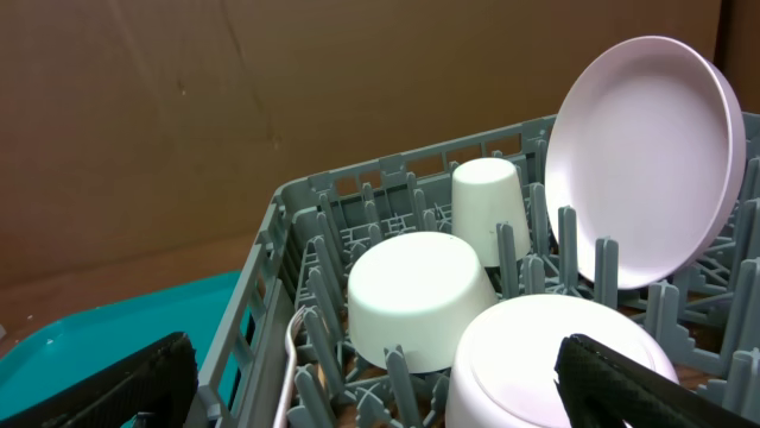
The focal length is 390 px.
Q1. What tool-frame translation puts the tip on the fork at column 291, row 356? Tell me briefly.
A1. 7.0cm left, 16.5cm down and 16.4cm forward, relative to the hand.

